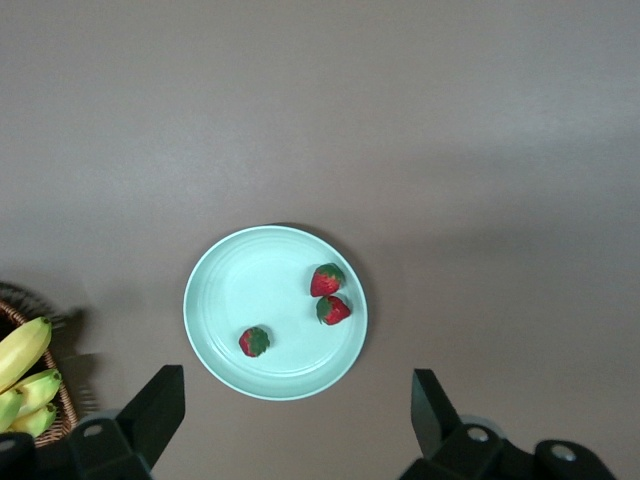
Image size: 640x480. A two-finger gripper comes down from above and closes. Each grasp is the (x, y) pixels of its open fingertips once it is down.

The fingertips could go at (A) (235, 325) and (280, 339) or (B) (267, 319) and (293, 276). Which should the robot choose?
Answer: A

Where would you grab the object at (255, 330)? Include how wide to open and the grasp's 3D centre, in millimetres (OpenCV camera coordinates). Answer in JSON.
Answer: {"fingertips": [[236, 312], [277, 357]], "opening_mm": 69, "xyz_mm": [-74, 102, 435]}

